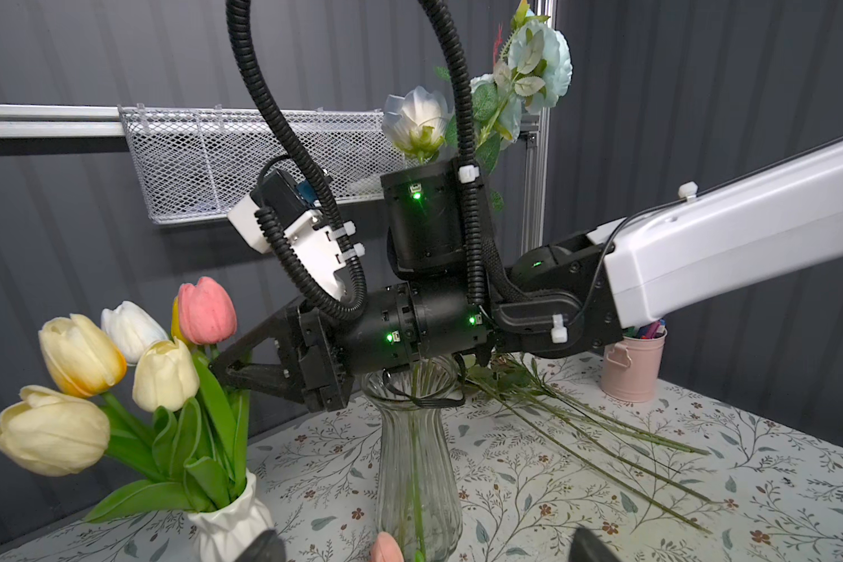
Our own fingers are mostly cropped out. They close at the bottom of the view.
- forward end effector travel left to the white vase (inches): 5.2
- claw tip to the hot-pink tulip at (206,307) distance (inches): 8.9
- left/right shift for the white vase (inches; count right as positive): -5.8
